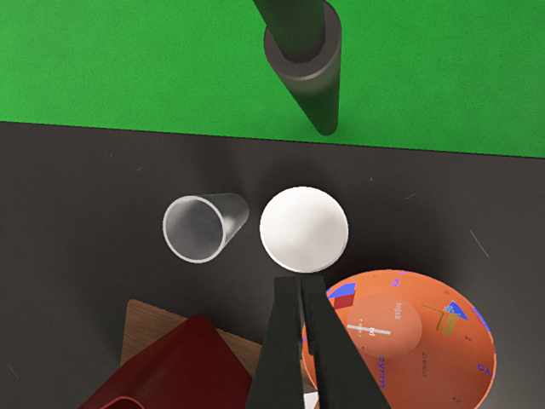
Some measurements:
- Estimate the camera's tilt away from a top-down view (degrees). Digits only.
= 16
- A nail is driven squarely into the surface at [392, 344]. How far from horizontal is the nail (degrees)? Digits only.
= 90
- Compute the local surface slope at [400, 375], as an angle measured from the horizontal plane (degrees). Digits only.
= 40
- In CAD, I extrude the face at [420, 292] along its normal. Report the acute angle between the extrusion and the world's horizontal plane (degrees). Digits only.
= 48
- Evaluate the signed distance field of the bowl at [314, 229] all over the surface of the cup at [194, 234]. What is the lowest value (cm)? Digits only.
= 2.1
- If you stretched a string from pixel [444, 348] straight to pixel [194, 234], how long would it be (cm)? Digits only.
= 33.1
